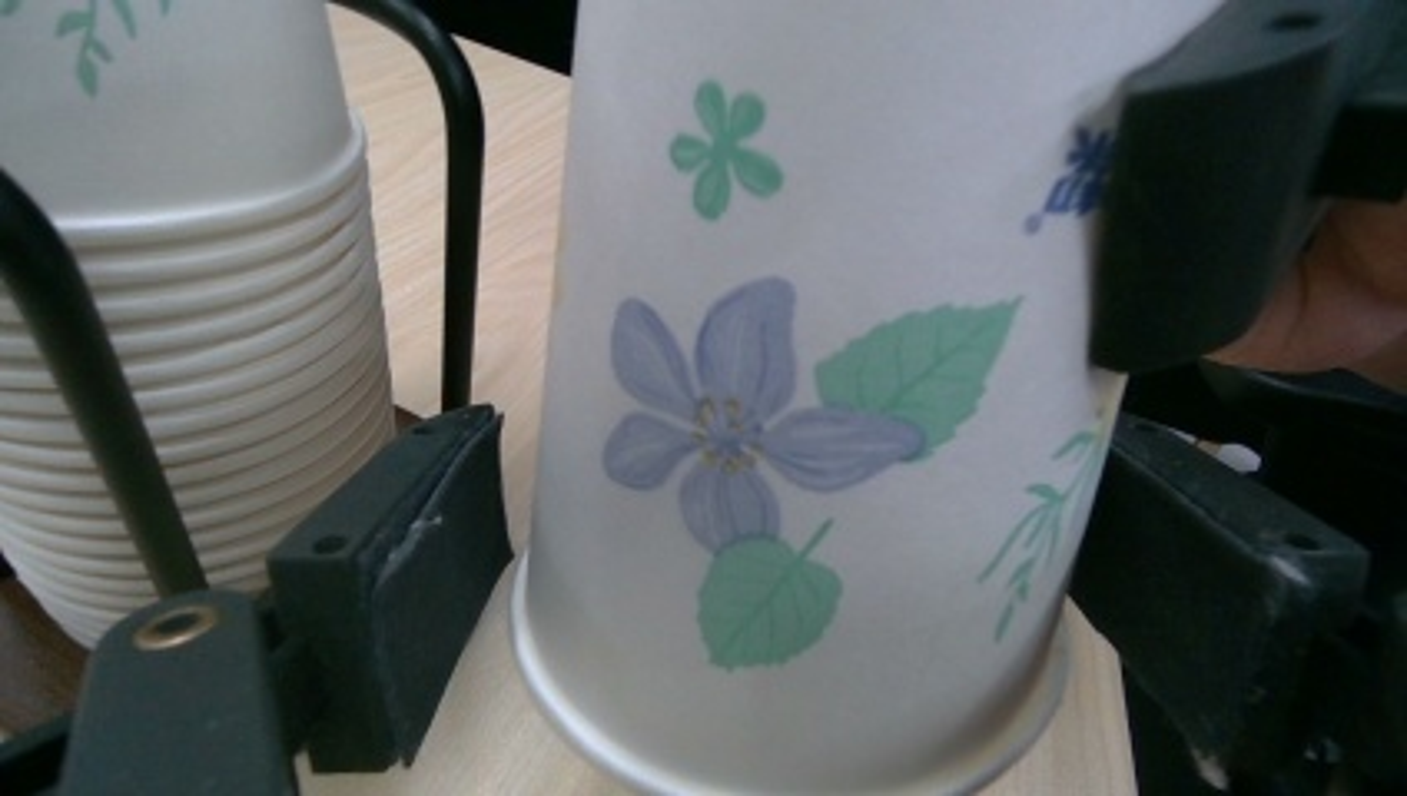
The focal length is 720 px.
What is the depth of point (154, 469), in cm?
9.8
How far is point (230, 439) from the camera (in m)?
0.12
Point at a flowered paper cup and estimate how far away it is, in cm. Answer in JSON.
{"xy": [827, 409], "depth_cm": 4.8}
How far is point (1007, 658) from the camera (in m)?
0.06
